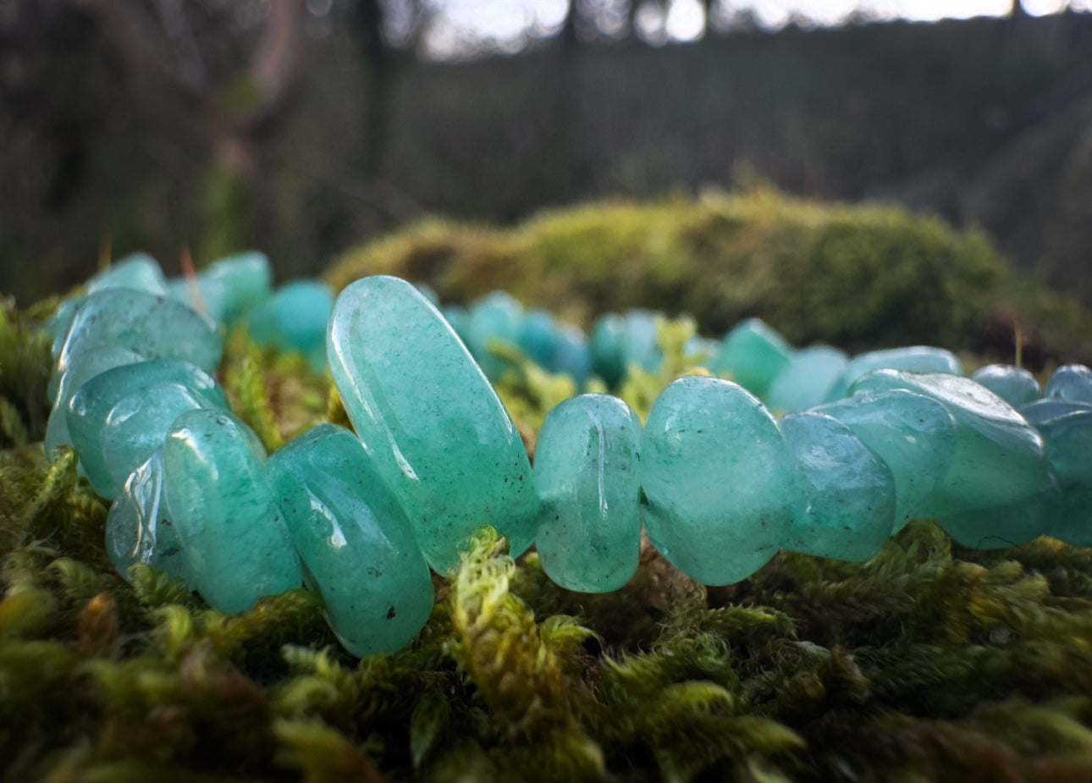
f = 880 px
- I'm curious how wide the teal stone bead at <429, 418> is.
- 0.6 centimetres
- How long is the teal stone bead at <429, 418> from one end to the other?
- 1.3 centimetres
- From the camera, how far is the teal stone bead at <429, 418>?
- 3.5 centimetres
